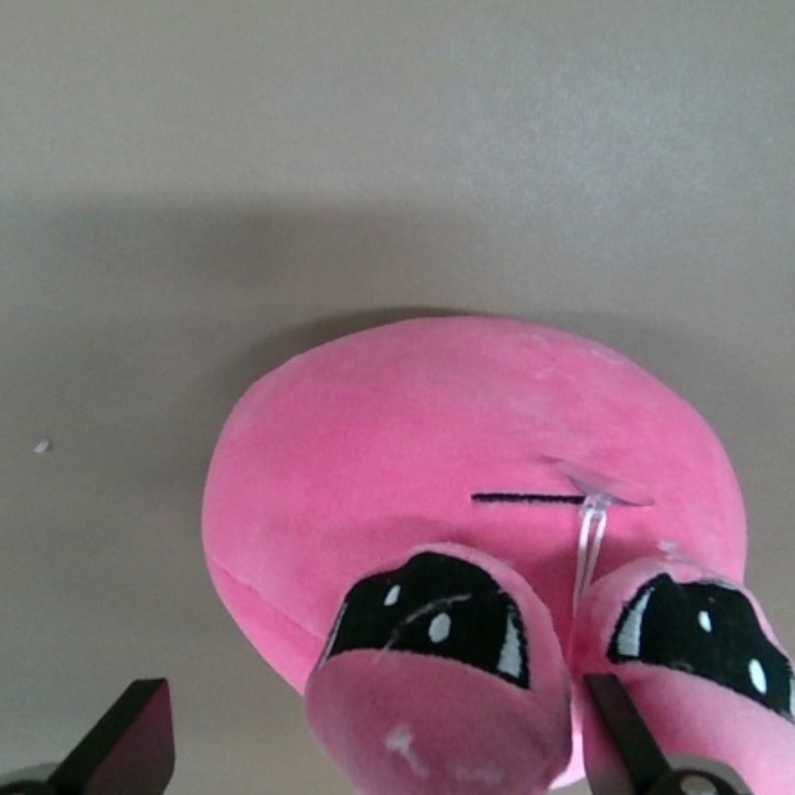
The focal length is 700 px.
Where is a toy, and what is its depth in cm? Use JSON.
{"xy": [466, 514], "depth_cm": 17.3}
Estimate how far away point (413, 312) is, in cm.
29.0
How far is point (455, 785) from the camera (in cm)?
11.8
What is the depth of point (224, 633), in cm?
34.3
